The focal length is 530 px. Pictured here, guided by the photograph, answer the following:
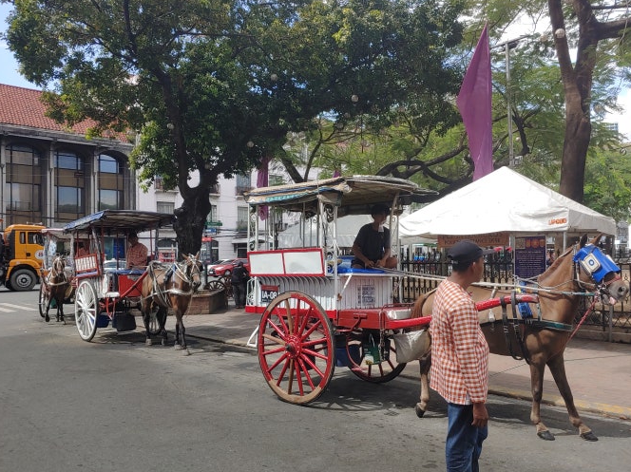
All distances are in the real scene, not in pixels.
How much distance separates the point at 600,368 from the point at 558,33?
7.23 m

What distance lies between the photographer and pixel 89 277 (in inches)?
444

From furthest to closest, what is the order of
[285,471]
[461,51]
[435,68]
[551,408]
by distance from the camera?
[461,51]
[435,68]
[551,408]
[285,471]

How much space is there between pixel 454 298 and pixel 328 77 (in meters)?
10.9

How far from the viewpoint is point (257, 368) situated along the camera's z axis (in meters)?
8.33

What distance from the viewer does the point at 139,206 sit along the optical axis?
123 feet

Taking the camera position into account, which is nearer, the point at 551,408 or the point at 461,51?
the point at 551,408

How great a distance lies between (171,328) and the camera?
13057mm

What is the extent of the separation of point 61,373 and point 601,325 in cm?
969

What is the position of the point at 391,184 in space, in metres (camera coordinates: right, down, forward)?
(0.90, -0.61, 6.28)

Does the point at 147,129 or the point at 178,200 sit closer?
the point at 147,129

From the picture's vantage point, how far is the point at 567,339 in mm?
5032

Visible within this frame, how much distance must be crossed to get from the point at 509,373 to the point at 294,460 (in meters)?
4.42

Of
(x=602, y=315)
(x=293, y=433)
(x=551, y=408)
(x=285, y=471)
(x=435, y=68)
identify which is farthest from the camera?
(x=435, y=68)

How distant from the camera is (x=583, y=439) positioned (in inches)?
195

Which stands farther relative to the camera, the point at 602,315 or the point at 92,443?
the point at 602,315

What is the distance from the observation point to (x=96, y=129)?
1511 cm

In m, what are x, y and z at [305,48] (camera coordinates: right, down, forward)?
(-0.24, -4.49, 12.74)

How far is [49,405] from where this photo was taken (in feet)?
20.1

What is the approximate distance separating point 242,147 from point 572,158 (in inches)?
309

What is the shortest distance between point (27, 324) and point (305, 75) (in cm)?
937

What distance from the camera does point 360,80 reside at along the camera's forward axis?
42.6ft

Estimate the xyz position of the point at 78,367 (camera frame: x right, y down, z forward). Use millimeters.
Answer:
(-3696, 2046, 8296)
